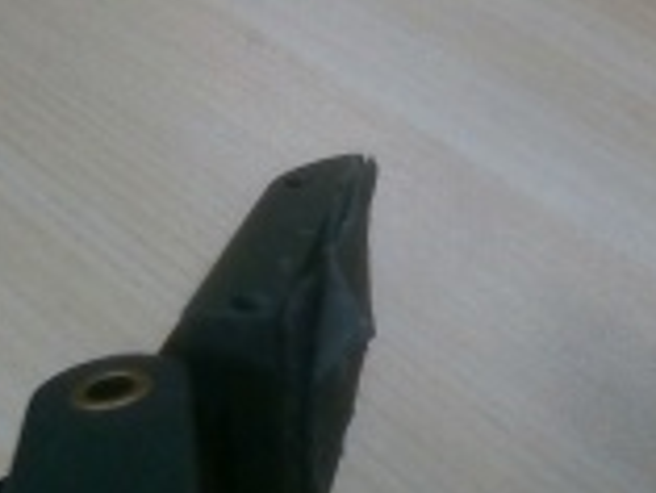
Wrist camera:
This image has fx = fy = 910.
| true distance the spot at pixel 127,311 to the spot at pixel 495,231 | 6 centimeters |
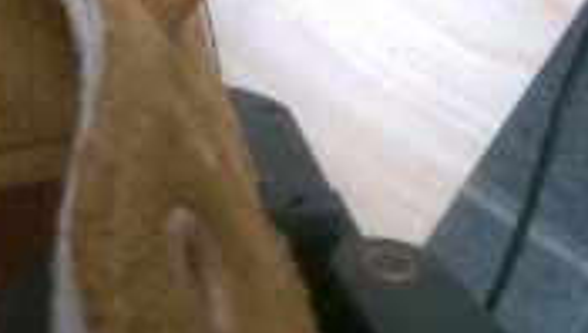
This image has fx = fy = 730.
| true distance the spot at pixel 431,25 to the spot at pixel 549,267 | 87 centimeters |
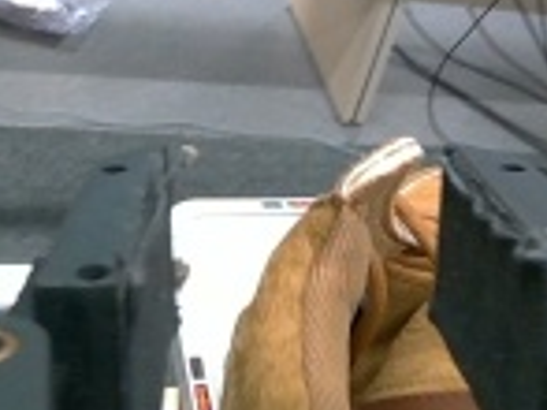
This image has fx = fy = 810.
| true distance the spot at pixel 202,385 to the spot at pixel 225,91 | 170 centimeters |
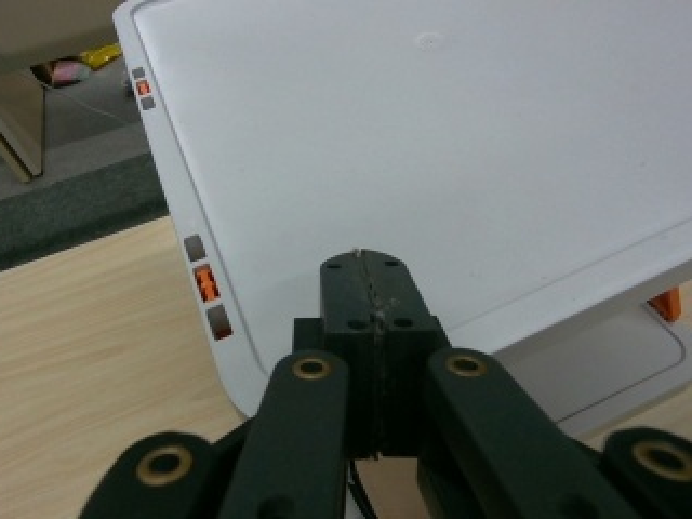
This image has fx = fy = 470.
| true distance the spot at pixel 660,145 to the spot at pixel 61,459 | 33 centimeters |
